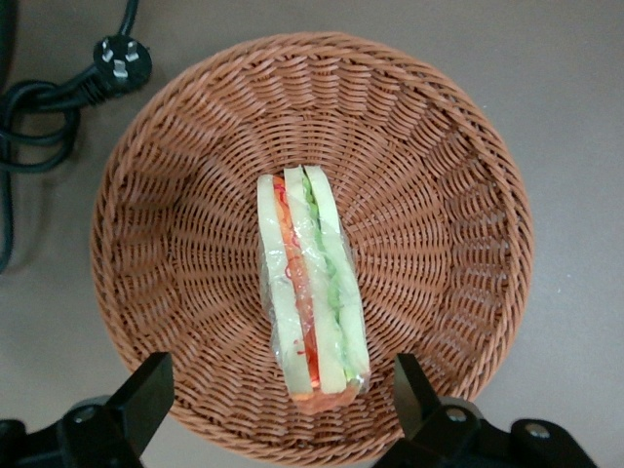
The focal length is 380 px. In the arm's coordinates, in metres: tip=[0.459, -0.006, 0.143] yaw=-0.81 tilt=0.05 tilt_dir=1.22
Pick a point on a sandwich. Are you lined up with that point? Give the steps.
Sandwich: pixel (309, 284)
Spot straight below the gripper: (292, 332)
Offset right in the picture ≈ 0.009 m
Offset up in the picture ≈ 0.022 m
Picture right, in the arm's axes = (cos(yaw), sin(yaw)) = (cos(-0.81), sin(-0.81)) = (0.689, -0.724)
Picture up, in the arm's axes = (-sin(yaw), cos(yaw)) = (0.724, 0.689)
Move = offset right × picture right + offset up × picture up = 0.009 × (0.689, -0.724) + 0.022 × (0.724, 0.689) = (0.022, 0.009) m
Goal = tip + move = (0.459, -0.006) + (0.022, 0.009) = (0.481, 0.003) m
Length of the move = √(0.022² + 0.009²) = 0.024 m
Lined up (within 0.02 m)? 0.024 ≥ 0.02, so no
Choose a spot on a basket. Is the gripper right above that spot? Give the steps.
Basket: pixel (438, 195)
Spot straight below the gripper: (292, 332)
Offset right in the picture ≈ 0.103 m
Offset up in the picture ≈ 0.070 m
Picture right, in the arm's axes = (cos(yaw), sin(yaw)) = (cos(-0.81), sin(-0.81)) = (0.689, -0.724)
Picture up, in the arm's axes = (-sin(yaw), cos(yaw)) = (0.724, 0.689)
Move = offset right × picture right + offset up × picture up = 0.103 × (0.689, -0.724) + 0.070 × (0.724, 0.689) = (0.122, -0.026) m
Goal = tip + move = (0.459, -0.006) + (0.122, -0.026) = (0.581, -0.032) m
Length of the move = √(0.122² + (-0.026)²) = 0.125 m
Lined up (within 0.02 m)? 0.125 ≥ 0.02, so no
